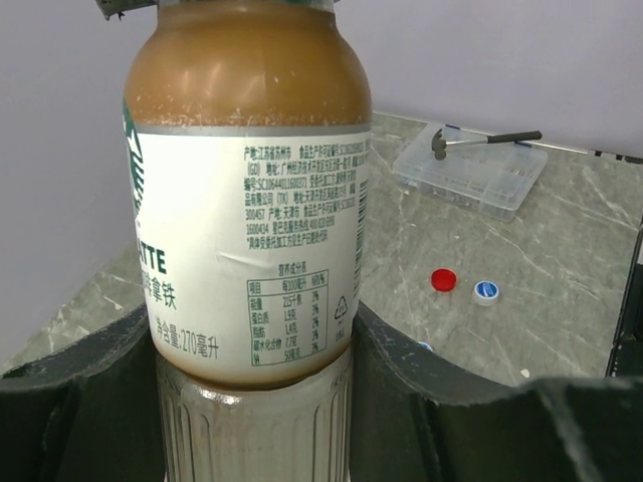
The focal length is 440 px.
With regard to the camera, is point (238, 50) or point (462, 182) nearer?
point (238, 50)

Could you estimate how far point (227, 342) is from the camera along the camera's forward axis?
8.3 centimetres

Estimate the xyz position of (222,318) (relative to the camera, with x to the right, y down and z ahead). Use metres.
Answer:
(-0.019, 0.015, 0.082)

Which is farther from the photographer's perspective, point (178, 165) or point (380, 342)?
point (380, 342)

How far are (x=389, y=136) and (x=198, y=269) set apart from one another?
0.817 meters

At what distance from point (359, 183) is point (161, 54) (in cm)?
4.3

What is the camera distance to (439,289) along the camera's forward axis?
605 mm

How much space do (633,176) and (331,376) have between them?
0.787 m

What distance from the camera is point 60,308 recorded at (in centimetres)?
65.8

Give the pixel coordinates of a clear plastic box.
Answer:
[469, 171]

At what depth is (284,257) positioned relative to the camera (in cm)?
7.9

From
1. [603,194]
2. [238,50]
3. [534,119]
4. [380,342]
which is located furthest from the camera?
[534,119]

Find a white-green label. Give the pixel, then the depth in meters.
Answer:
(248, 201), 0.074 meters

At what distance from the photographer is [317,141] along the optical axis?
0.075 m

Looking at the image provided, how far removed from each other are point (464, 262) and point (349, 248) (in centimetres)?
57.9

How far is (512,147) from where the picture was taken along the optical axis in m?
0.744

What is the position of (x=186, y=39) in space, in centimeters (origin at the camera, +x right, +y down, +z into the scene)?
(-2.3, -3.4, 7.1)

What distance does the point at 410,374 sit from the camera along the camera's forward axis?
0.081m

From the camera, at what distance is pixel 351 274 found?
3.69 inches
